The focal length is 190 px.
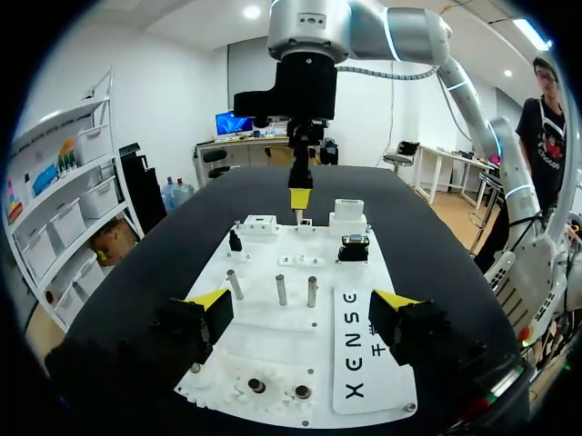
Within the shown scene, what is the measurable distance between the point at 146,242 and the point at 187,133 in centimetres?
254.0

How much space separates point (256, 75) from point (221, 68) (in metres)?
0.687

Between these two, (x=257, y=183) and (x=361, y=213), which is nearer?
(x=361, y=213)

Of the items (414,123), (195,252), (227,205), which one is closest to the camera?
(195,252)

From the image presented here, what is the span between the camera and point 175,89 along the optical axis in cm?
165.2

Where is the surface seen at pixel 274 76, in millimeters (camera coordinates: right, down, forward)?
(-428, -2419, 2497)

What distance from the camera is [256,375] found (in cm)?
12.1

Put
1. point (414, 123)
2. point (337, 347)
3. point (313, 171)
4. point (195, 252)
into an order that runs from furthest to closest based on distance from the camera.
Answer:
point (414, 123)
point (313, 171)
point (195, 252)
point (337, 347)

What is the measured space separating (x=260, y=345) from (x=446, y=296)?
0.239m

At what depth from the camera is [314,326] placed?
168 millimetres

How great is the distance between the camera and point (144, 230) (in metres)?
1.256

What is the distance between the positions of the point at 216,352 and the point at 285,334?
2.79 inches

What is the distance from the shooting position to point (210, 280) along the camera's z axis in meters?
0.226

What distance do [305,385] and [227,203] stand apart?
0.433 m

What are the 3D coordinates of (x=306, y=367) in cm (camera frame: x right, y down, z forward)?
(0.6, 12.5, 13.0)

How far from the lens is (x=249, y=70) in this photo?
246.0 cm

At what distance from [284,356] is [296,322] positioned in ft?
0.127

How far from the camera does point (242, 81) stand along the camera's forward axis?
101.18 inches

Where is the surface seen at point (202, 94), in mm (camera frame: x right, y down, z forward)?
(-1481, -1933, 2158)

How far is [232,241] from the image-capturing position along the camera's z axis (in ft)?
0.825

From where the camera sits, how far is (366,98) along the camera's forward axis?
2389 millimetres

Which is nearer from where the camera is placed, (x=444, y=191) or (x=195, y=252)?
(x=195, y=252)

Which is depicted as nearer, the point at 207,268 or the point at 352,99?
the point at 207,268
